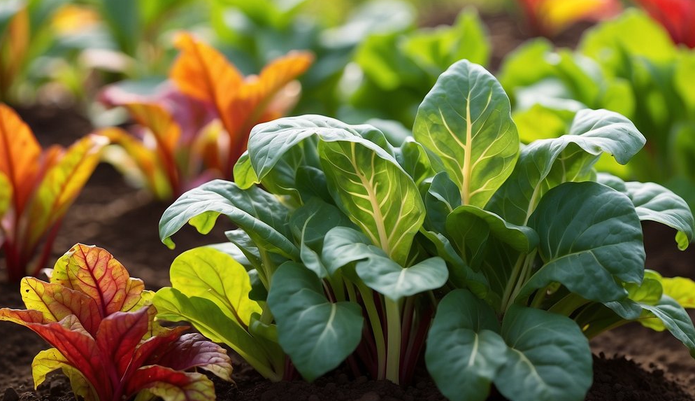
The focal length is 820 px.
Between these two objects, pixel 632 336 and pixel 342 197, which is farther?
pixel 632 336

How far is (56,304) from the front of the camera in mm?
1833

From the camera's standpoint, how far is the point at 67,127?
3892 mm

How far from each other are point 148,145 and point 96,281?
4.25 ft

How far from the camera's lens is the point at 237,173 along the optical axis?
1849 mm

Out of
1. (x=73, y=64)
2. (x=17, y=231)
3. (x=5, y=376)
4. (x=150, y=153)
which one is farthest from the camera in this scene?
(x=73, y=64)

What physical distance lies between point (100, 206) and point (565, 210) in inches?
83.8

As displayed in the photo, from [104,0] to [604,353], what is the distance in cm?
282

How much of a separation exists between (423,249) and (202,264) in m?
0.51

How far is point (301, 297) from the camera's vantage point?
1.69 metres

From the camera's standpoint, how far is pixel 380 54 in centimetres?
334

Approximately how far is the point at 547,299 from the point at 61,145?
2460 mm

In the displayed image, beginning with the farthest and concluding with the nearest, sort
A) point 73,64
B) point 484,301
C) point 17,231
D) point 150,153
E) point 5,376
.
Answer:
point 73,64, point 150,153, point 17,231, point 5,376, point 484,301

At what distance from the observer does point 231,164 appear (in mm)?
3030

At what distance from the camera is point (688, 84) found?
3.00 metres

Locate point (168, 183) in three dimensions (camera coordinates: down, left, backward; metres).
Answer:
(-0.07, 0.68, -3.14)

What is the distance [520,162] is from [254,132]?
24.3 inches

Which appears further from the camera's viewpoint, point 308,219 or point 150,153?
point 150,153

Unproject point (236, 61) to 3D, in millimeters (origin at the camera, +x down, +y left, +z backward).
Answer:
(-616, 490, -3624)

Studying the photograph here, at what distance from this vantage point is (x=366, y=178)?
1765 millimetres

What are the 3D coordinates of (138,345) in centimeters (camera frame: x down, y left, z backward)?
(32, 46, -182)

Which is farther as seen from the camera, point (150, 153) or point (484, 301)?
point (150, 153)

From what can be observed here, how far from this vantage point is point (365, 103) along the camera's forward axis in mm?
3414
